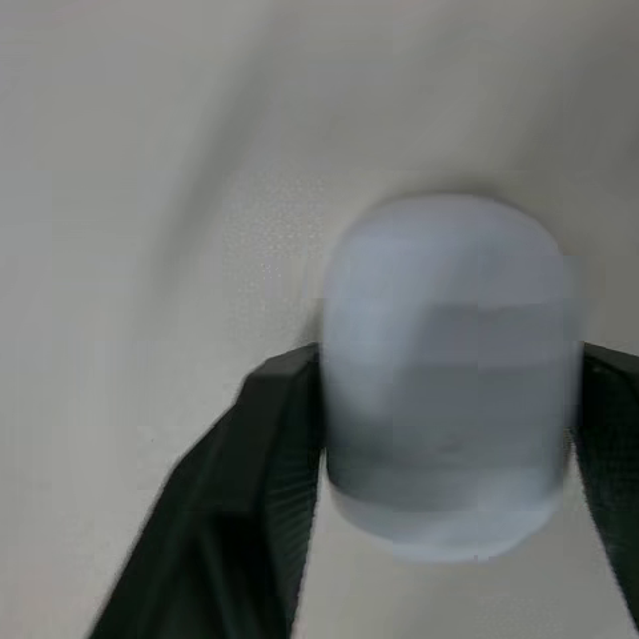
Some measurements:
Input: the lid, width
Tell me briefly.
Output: The lid is approximately 43mm in width.
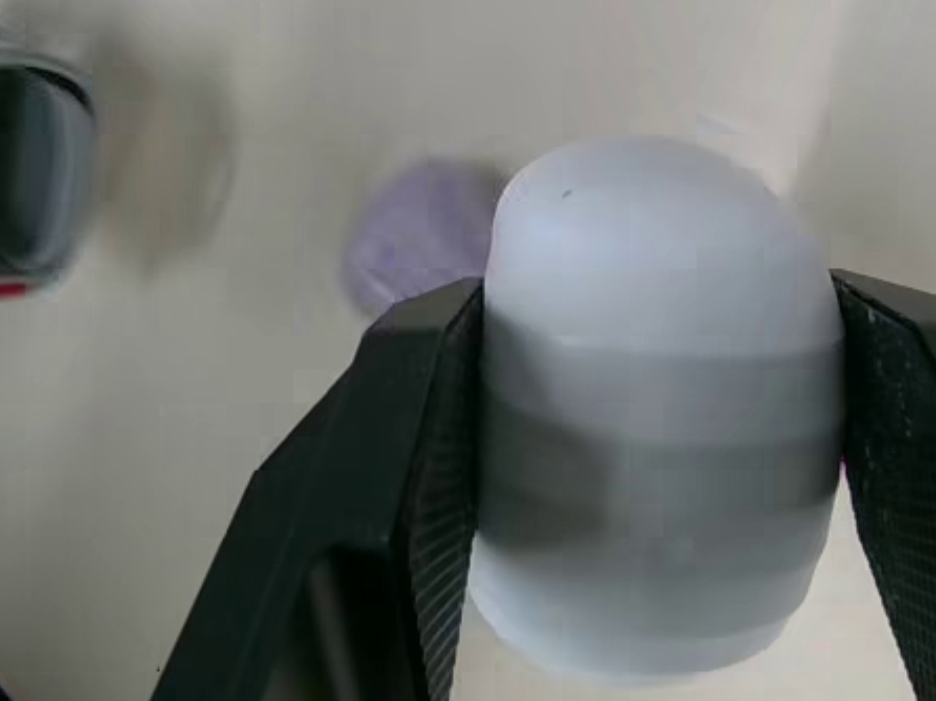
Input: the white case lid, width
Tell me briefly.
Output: The white case lid is approximately 38mm in width.
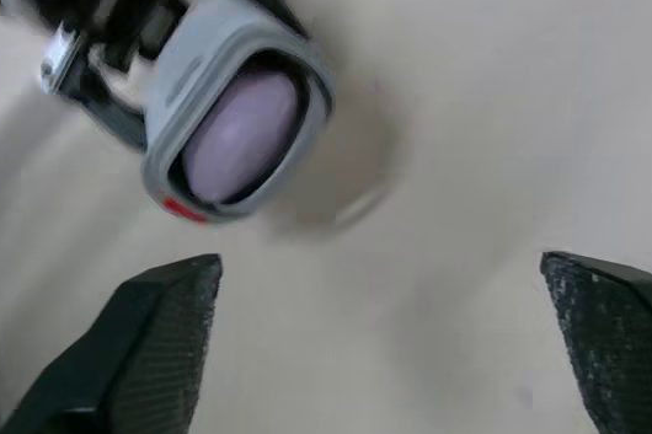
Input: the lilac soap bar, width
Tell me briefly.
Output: The lilac soap bar is approximately 25mm in width.
